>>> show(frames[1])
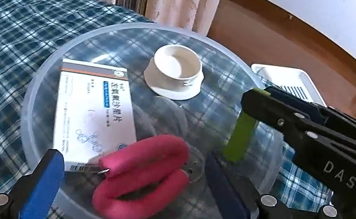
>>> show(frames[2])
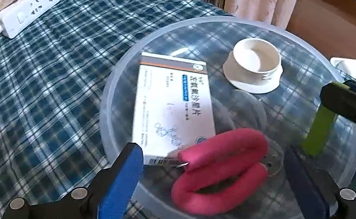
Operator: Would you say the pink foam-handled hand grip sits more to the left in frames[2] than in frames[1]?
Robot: no
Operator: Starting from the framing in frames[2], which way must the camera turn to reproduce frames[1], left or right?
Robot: right
